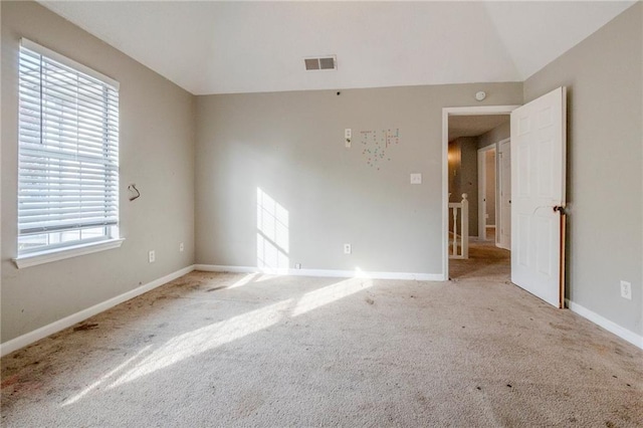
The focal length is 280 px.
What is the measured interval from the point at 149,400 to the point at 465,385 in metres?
1.61

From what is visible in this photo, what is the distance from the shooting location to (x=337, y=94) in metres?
3.46

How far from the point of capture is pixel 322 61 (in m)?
3.14

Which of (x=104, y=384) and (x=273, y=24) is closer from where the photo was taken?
(x=104, y=384)

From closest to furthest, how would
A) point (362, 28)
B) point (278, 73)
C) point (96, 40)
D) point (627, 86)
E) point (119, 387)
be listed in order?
1. point (119, 387)
2. point (627, 86)
3. point (96, 40)
4. point (362, 28)
5. point (278, 73)

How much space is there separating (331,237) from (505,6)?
283 centimetres

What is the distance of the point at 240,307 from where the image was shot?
2525mm

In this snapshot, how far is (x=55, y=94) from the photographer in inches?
80.9

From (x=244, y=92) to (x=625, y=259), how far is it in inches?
159

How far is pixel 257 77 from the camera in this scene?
3404 millimetres

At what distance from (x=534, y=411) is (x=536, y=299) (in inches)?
70.5

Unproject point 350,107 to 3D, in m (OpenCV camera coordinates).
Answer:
(0.35, -1.32, 3.45)

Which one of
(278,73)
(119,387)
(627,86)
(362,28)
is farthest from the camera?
(278,73)

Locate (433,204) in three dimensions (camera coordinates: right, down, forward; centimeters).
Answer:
(135, -11, 335)

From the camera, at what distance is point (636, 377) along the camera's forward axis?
154 centimetres

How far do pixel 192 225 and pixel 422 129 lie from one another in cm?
319

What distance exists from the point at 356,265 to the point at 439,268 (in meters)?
1.00

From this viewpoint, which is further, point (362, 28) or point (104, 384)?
point (362, 28)

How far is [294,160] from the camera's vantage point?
355 centimetres

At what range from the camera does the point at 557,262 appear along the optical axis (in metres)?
2.53

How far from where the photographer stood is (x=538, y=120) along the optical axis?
2.77 meters

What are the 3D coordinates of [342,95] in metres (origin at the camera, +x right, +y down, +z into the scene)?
(0.26, -1.47, 3.46)

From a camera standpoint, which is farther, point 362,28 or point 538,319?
point 362,28
